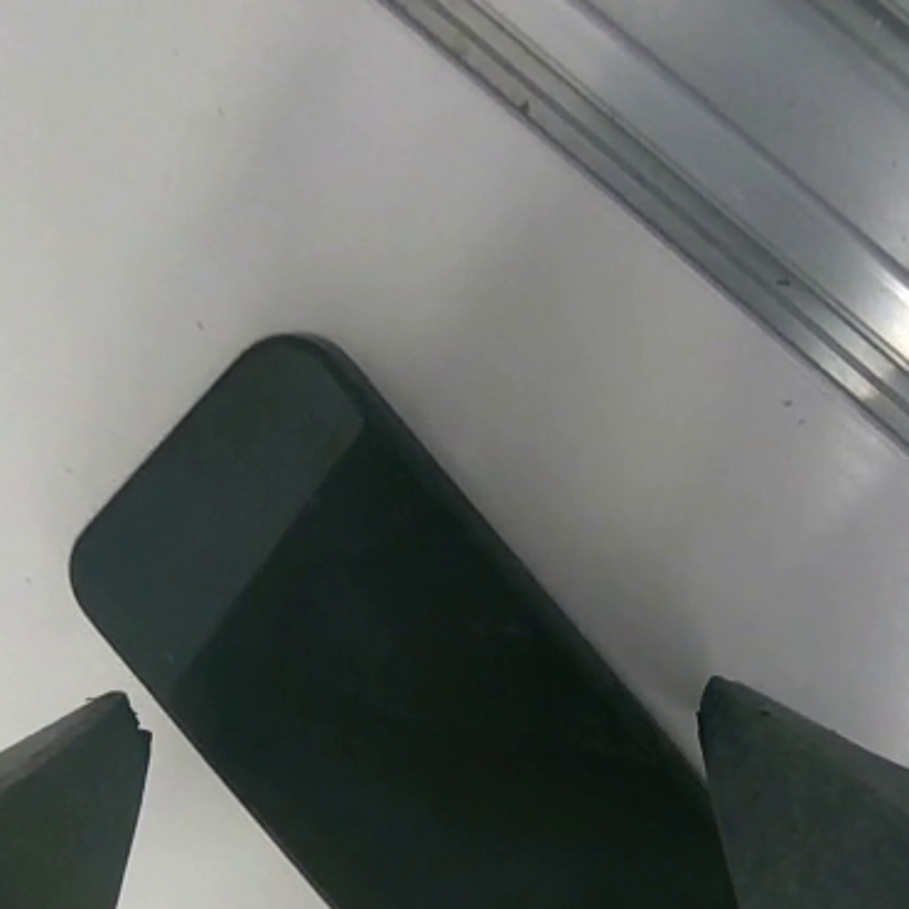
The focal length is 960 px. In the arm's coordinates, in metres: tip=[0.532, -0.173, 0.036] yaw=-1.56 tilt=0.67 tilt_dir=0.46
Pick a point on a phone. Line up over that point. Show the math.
Phone: at (404, 750)
Going straight down, the gripper lands at: (446, 676)
Offset right in the picture ≈ -0.008 m
Offset up in the picture ≈ -0.015 m
Picture right, in the arm's axes = (cos(yaw), sin(yaw)) = (cos(-1.56), sin(-1.56)) = (0.011, -1.000)
Picture up, in the arm's axes = (-sin(yaw), cos(yaw)) = (1.000, 0.011)
Move = offset right × picture right + offset up × picture up = -0.008 × (0.011, -1.000) + (-0.015) × (1.000, 0.011) = (-0.015, 0.008) m
Goal = tip + move = (0.532, -0.173) + (-0.015, 0.008) = (0.517, -0.165) m
Length of the move = √((-0.015)² + 0.008²) = 0.017 m
Lined up already (within 0.02 m)? 0.017 < 0.02, so yes
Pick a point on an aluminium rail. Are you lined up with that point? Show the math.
Aluminium rail: at (824, 259)
Going straight down, the gripper lands at: (446, 676)
Offset right in the picture ≈ 0.053 m
Offset up in the picture ≈ 0.065 m
Picture right, in the arm's axes = (cos(yaw), sin(yaw)) = (cos(-1.56), sin(-1.56)) = (0.011, -1.000)
Picture up, in the arm's axes = (-sin(yaw), cos(yaw)) = (1.000, 0.011)
Move = offset right × picture right + offset up × picture up = 0.053 × (0.011, -1.000) + 0.065 × (1.000, 0.011) = (0.066, -0.052) m
Goal = tip + move = (0.532, -0.173) + (0.066, -0.052) = (0.598, -0.225) m
Length of the move = √(0.066² + (-0.052)²) = 0.084 m
Lined up (within 0.02 m)? 0.084 ≥ 0.02, so no
